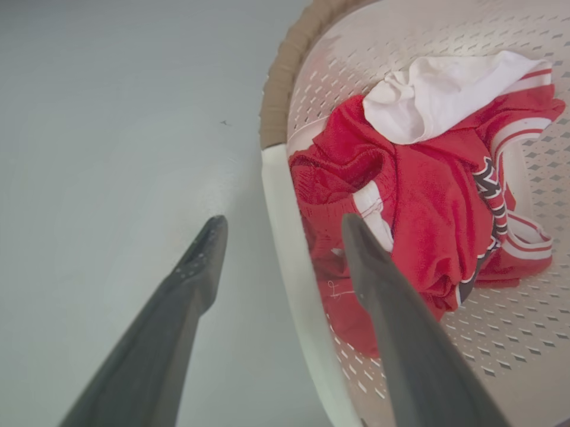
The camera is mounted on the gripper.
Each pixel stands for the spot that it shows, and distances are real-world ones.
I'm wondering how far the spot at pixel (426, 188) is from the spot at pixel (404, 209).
0.8 in.
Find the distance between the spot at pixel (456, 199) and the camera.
7.4 in.
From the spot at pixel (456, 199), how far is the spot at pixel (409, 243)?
1.8 in.
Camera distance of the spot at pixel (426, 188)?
7.5 in.
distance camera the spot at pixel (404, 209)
7.4 in.
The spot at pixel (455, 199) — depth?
7.4 in.
